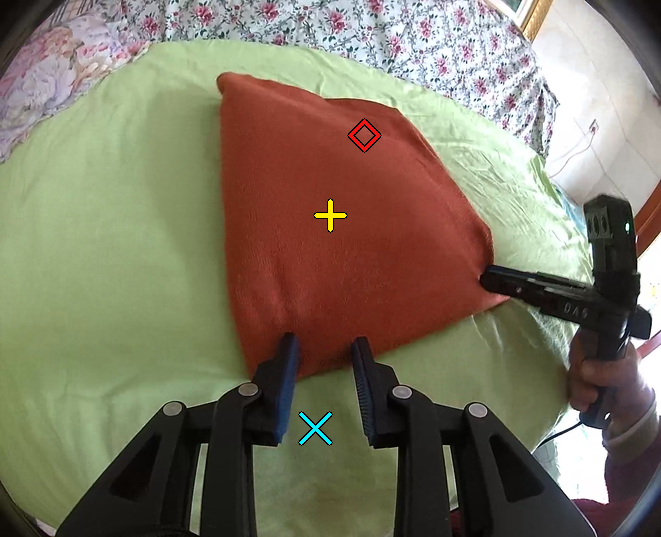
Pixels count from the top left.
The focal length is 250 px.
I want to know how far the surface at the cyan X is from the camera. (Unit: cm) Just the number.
10.3

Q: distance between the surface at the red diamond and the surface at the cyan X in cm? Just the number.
22.7

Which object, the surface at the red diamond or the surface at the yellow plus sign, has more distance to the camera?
surface at the red diamond

